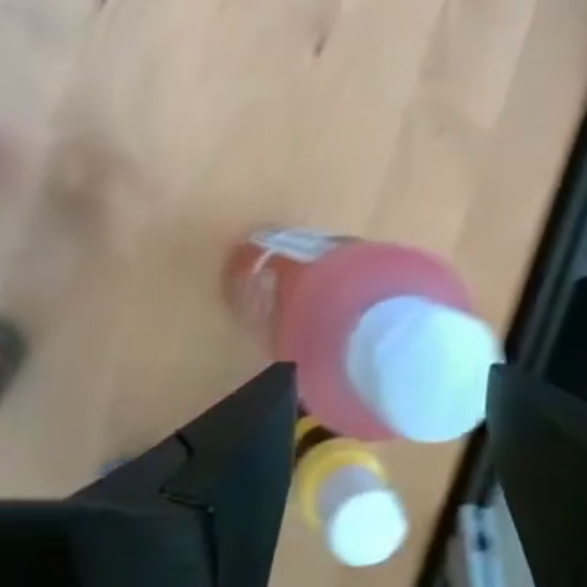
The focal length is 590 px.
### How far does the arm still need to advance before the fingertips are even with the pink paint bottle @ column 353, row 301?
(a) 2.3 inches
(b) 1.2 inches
(b)

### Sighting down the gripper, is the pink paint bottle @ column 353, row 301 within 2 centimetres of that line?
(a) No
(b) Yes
(b)

